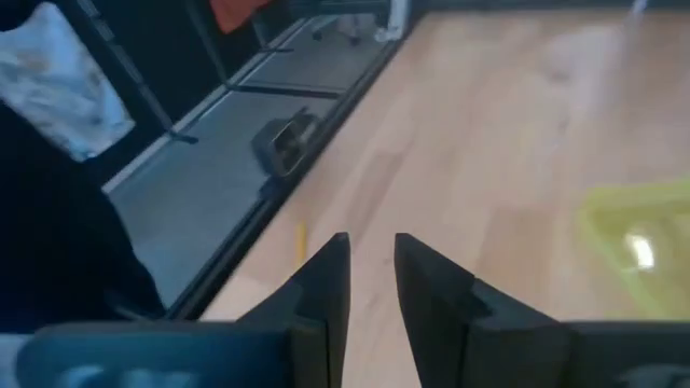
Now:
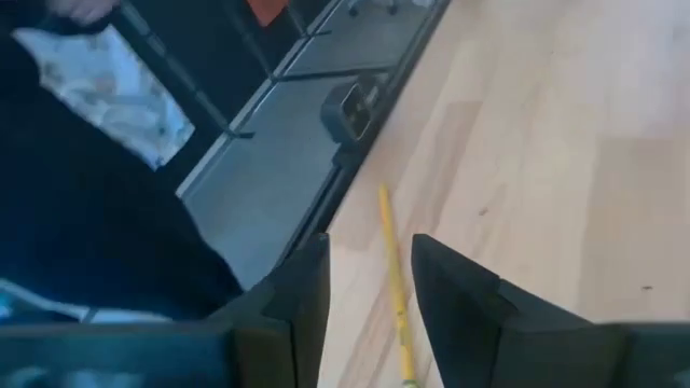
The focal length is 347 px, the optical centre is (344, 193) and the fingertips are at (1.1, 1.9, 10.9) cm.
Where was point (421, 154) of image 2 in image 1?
[342, 197]
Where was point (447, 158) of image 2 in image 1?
[366, 205]
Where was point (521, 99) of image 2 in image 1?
[437, 159]
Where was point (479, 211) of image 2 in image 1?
[384, 260]
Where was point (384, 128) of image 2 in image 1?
[315, 164]
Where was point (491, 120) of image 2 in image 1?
[409, 174]
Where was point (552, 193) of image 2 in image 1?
[448, 252]
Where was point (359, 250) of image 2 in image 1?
[269, 286]
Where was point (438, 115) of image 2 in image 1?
[365, 161]
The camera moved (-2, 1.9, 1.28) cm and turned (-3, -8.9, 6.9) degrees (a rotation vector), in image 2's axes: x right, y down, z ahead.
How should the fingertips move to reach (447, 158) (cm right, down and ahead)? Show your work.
Same point in image 1: (366, 205)
Lens distortion: small
Without the rotation = (366, 205) rotated by (3, 8.9, -6.9) degrees = (421, 181)
Shift in x = 421 - 447 = -26 px
Pixels from centre = 421 - 344 = 77 px
Depth = (focal length × move right - pixels from centre × move ahead) / shift = (347 × (-2) - 77 × 1.28) / (-26) = (-694 - 98.56) / (-26) = -792.56 / (-26) = 30.5 cm
Right of the camera = (x - centre x) × depth / focal length = (447 - 344) × 30.5 / 347 = 9.1 cm
Down from the camera = (y - centre y) × depth / focal length = (158 - 193) × 30.5 / 347 = -3.1 cm
Offset = (right, down, depth) - fingertips = (9.1, -3.1, 30.5) - (1.1, 1.9, 10.9) = (8.0, -5.0, 19.6) cm
Between the fingers? no
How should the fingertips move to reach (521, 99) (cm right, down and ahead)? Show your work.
Same point in image 1: (437, 159)
Lens distortion: small
Without the rotation = (437, 159) rotated by (3, 8.9, -6.9) degrees = (492, 123)
Shift in x = 492 - 521 = -29 px
Pixels from centre = 492 - 344 = 148 px
Depth = (focal length × move right - pixels from centre × move ahead) / shift = (347 × (-2) - 148 × 1.28) / (-29) = (-694 - 189.44) / (-29) = -883.44 / (-29) = 30.5 cm
Right of the camera = (x - centre x) × depth / focal length = (521 - 344) × 30.5 / 347 = 15.6 cm
Down from the camera = (y - centre y) × depth / focal length = (99 - 193) × 30.5 / 347 = -8.3 cm
Offset = (right, down, depth) - fingertips = (15.6, -8.3, 30.5) - (1.1, 1.9, 10.9) = (14.5, -10.2, 19.6) cm
Between the fingers? no
